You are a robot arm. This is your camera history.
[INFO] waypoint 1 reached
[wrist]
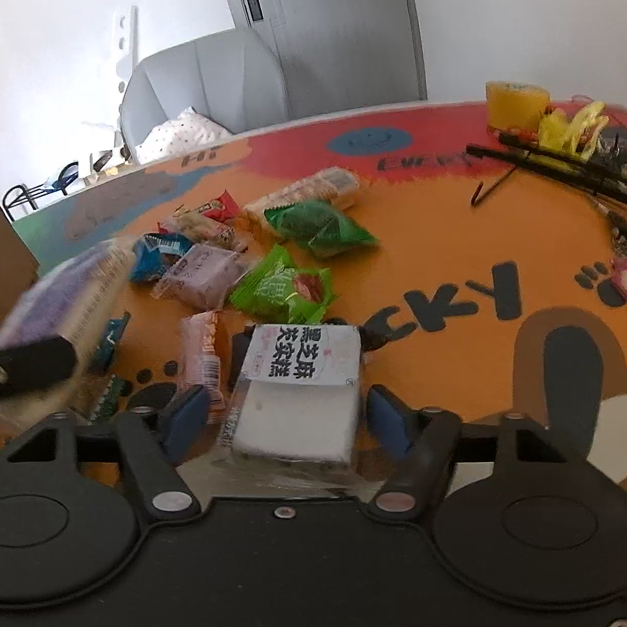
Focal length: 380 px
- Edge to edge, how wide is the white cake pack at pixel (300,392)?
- 53 mm
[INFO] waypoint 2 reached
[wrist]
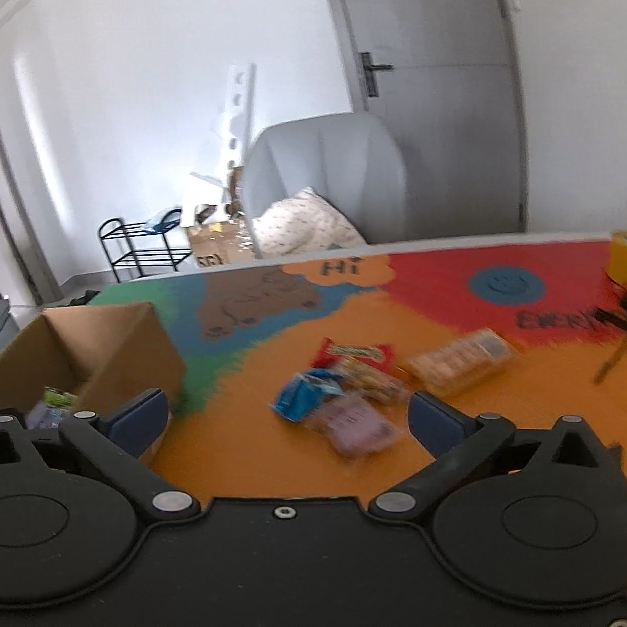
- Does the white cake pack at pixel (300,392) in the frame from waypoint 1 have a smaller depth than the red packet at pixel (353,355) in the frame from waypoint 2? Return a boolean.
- true
